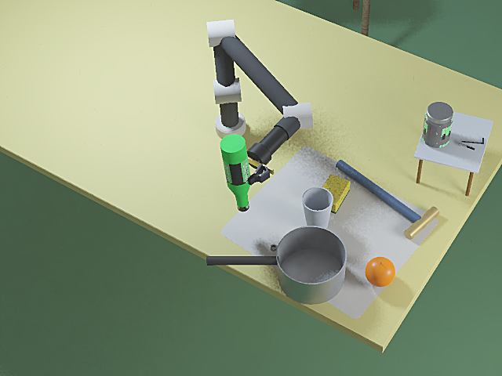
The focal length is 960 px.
Seen from the camera, the bottle at 236,168 lies at a depth of 226 cm.
Relative to the camera, the jar at 438,124 sits at a depth of 237 cm.
The photo places the spot at 284,237 at a depth of 233 cm.
